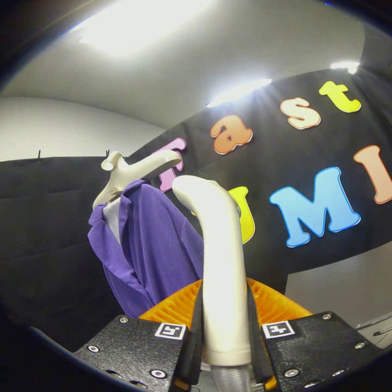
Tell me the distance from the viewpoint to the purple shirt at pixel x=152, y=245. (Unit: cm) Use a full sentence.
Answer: In this image, the depth of the purple shirt at pixel x=152, y=245 is roughly 35.4cm.
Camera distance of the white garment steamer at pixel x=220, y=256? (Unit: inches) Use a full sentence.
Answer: The z-distance from the camera to the white garment steamer at pixel x=220, y=256 is 4.5in.
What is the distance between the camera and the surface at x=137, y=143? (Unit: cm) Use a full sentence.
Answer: The surface at x=137, y=143 is at a depth of 237.7cm.
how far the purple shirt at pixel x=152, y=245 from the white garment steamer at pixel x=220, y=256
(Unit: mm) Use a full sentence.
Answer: The distance of the purple shirt at pixel x=152, y=245 from the white garment steamer at pixel x=220, y=256 is about 273mm.
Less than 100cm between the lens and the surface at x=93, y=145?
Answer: No
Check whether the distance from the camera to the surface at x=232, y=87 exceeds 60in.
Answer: Yes
